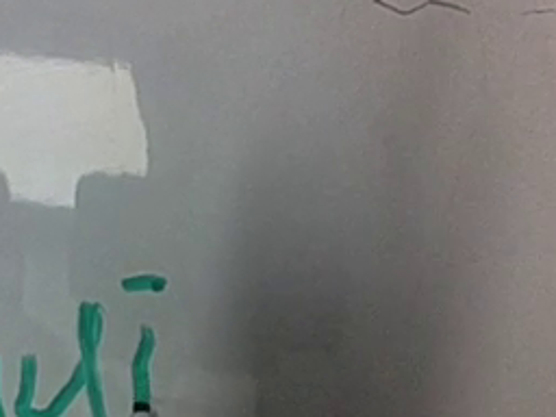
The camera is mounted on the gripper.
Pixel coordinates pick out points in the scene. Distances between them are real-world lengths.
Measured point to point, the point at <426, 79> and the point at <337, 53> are 0.6 in apart.
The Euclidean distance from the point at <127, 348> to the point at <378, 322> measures 1.8 in.
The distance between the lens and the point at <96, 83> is 4.7 in.
